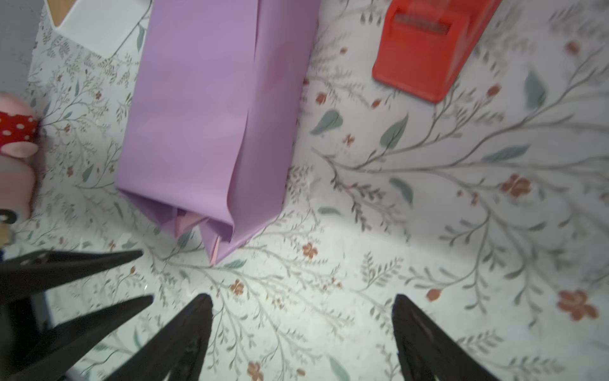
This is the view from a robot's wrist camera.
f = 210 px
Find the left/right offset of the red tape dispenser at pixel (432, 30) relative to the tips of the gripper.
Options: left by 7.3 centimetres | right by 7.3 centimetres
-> right by 7.3 centimetres
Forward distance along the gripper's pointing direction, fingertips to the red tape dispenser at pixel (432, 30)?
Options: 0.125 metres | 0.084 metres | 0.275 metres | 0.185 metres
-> 0.084 metres
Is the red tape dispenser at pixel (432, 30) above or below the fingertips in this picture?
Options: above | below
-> above
